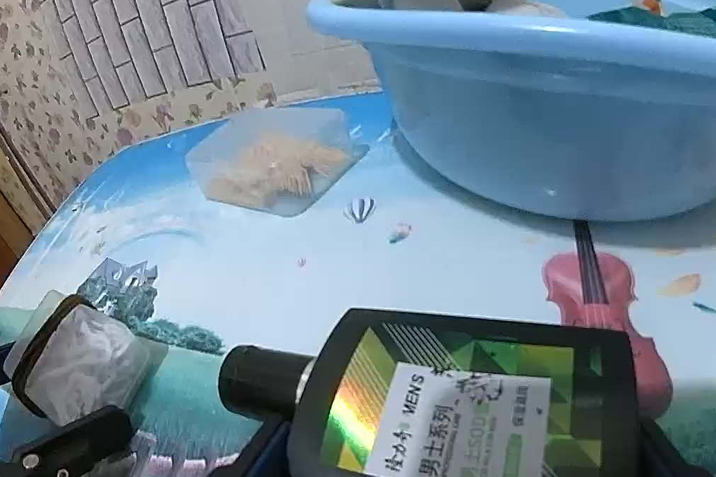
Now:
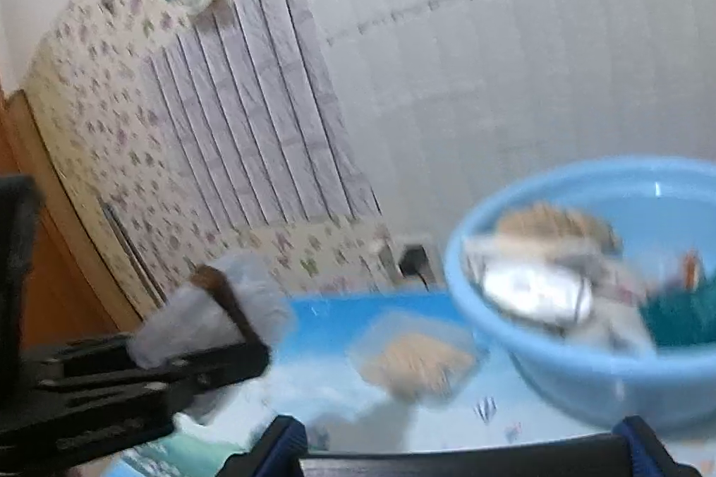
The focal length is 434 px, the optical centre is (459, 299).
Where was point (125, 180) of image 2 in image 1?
[6, 78]
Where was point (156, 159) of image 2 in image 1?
[36, 47]
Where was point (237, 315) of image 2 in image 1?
moved
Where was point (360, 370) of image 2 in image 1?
[205, 187]
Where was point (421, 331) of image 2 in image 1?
[280, 126]
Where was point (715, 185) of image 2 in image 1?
out of view
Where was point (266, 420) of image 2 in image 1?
[94, 269]
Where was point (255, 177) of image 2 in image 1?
[135, 47]
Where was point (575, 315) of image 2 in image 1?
out of view
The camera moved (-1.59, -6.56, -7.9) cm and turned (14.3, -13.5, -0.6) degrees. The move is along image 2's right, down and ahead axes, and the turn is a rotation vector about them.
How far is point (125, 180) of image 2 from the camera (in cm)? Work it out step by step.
In image 1: (6, 78)
Lens distortion: too large to triangulate
Depth by eye ≈ 114.9 cm
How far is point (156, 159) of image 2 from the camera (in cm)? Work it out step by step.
In image 1: (36, 47)
Lens distortion: too large to triangulate
Depth by eye ≈ 105.2 cm
